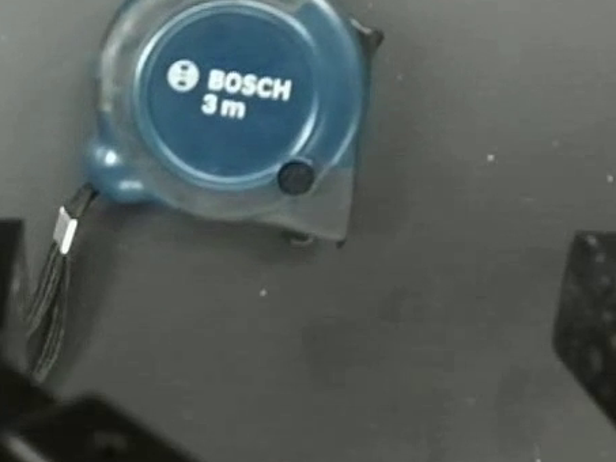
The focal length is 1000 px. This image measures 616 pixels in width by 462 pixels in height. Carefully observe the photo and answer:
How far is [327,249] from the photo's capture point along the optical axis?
262 mm

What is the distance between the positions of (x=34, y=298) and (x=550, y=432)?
0.14 m

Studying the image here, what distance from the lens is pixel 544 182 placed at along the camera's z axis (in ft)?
0.87

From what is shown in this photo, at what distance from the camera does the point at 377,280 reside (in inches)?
10.45

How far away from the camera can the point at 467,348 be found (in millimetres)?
272

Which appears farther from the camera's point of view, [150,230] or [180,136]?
[150,230]

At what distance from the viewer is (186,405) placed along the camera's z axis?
268 mm

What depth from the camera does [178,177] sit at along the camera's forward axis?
8.73 inches

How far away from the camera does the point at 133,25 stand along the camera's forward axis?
0.21 m

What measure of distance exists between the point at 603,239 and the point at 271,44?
0.09 m

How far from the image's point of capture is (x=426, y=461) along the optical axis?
0.28 m

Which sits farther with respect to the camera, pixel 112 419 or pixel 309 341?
pixel 309 341

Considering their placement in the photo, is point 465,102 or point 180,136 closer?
point 180,136

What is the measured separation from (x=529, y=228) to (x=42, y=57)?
0.426ft

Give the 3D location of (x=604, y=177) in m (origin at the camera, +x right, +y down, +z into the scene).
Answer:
(0.071, -0.014, 0.266)

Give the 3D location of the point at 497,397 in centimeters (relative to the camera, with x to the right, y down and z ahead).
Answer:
(4.7, 4.2, 27.6)

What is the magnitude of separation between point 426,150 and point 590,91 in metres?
0.04
